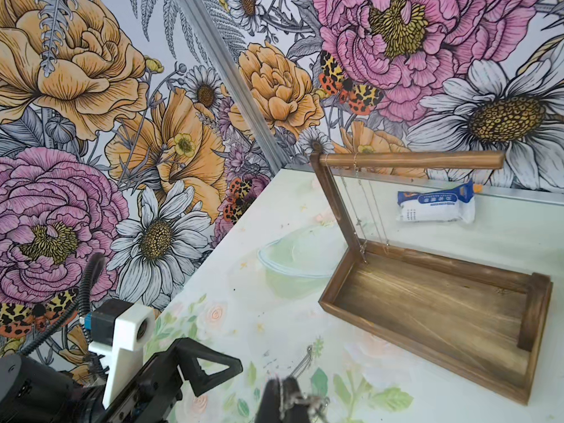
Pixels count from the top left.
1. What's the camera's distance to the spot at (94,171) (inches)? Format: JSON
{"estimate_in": 25.8}
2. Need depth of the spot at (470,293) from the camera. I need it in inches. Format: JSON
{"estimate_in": 17.3}
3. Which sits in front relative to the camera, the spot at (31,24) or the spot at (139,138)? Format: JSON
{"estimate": "spot at (31,24)"}
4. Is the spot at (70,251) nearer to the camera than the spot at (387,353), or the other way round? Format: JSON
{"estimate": "spot at (387,353)"}
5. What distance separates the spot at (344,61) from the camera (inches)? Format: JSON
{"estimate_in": 23.4}
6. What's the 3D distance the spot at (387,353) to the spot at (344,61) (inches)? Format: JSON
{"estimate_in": 20.5}
